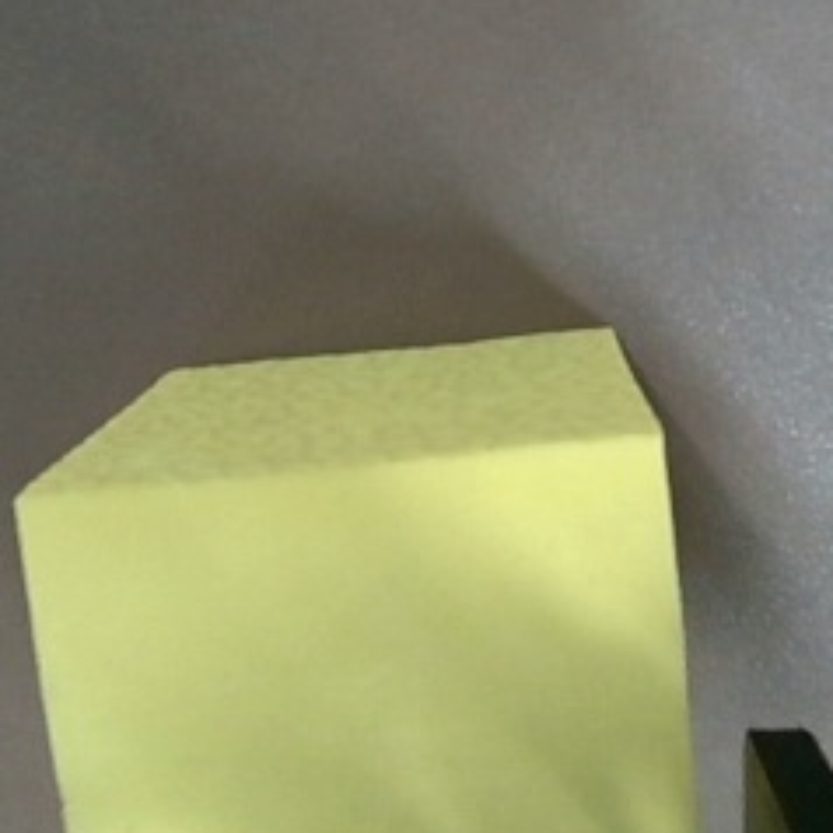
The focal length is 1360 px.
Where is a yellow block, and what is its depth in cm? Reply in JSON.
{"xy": [358, 600], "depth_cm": 12.2}
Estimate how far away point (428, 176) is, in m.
0.18
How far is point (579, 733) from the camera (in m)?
0.12
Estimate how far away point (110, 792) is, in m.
0.12
